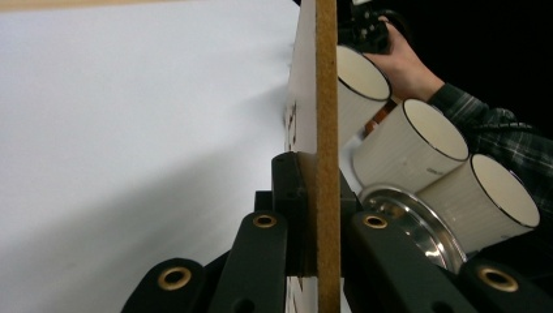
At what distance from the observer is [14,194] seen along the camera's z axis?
18.9 cm

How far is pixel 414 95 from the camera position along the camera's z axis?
41.3 centimetres

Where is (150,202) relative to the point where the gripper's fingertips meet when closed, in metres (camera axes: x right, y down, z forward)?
(-0.109, 0.029, 0.110)

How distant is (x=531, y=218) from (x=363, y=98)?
19.7 cm

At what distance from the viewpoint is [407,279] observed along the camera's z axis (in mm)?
52

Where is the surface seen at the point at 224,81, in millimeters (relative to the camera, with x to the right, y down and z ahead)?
(-64, -93, 349)

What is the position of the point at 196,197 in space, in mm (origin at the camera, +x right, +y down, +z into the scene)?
(-69, 35, 242)

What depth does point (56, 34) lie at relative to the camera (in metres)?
0.283

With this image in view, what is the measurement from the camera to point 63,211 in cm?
19.4

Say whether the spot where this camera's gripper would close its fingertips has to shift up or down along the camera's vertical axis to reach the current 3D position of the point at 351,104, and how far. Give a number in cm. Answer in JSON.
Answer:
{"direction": "up", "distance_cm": 5.8}

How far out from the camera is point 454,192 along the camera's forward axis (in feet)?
0.941

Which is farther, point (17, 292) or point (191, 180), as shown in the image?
point (191, 180)

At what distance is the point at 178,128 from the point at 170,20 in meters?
0.191

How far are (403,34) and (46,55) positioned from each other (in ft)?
1.444

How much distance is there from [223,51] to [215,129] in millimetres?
146

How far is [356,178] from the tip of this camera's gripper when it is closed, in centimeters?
24.8

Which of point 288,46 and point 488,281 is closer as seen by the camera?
point 488,281

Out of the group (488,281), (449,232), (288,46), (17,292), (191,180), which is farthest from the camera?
(288,46)

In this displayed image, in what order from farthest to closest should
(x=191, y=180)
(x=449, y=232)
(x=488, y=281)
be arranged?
1. (x=449, y=232)
2. (x=191, y=180)
3. (x=488, y=281)

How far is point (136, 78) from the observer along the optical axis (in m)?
0.292

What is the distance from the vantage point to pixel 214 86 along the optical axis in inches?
13.21

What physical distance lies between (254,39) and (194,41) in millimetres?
103

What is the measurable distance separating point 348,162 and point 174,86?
224 millimetres

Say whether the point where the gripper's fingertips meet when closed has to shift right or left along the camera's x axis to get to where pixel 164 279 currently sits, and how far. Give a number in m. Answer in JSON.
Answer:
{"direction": "left", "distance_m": 0.031}

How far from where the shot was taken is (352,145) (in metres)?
0.380

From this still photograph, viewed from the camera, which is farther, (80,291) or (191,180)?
(191,180)

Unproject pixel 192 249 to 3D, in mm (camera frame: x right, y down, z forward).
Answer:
(-64, 71, 215)
